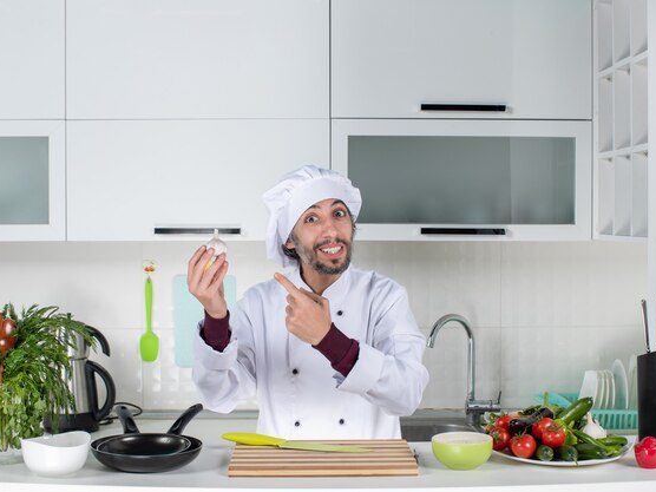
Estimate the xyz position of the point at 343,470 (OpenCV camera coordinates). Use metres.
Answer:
(0.03, 0.44, 1.89)

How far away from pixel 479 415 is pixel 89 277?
1.42m

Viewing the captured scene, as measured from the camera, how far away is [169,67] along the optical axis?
117 inches

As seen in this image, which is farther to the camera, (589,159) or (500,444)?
(589,159)

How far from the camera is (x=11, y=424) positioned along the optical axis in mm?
1988

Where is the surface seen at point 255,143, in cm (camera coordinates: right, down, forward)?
(-22, -31, 297)

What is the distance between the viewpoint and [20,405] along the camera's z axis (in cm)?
200

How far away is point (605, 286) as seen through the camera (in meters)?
3.45

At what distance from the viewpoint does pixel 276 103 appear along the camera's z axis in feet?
9.75

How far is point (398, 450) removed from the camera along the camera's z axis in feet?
6.63

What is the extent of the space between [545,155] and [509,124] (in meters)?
0.16

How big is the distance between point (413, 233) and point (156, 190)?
80 centimetres

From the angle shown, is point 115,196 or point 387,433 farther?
point 115,196

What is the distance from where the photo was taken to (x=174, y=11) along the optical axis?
117 inches

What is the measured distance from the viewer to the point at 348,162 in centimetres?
301

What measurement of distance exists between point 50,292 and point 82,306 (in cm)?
12

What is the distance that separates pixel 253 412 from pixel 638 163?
1518mm

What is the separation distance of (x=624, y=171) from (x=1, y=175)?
1.90 meters

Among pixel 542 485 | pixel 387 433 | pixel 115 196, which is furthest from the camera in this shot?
pixel 115 196

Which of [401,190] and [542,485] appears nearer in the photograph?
[542,485]

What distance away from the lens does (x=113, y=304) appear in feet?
11.1

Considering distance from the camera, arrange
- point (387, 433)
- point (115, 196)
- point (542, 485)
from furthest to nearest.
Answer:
point (115, 196)
point (387, 433)
point (542, 485)

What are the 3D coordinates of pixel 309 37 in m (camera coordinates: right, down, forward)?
(-0.06, -0.64, 2.98)
